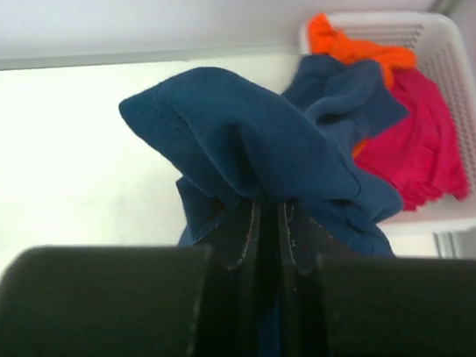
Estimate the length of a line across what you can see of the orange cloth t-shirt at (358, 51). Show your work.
True size ≈ 17.0 cm
Edge pixels: (307, 30), (400, 69)
Size in the image = sqrt((400 - 307)^2 + (69 - 30)^2) = 101 px
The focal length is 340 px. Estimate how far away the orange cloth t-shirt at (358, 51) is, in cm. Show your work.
Depth = focal length * true size / size in the image = 340 * 17.0 / 101 = 57.2 cm
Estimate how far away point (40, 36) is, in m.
0.605
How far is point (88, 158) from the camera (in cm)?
59.5
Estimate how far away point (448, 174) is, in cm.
53.7
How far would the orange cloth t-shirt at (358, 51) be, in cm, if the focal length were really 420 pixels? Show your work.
Depth = focal length * true size / size in the image = 420 * 17.0 / 101 = 70.7 cm
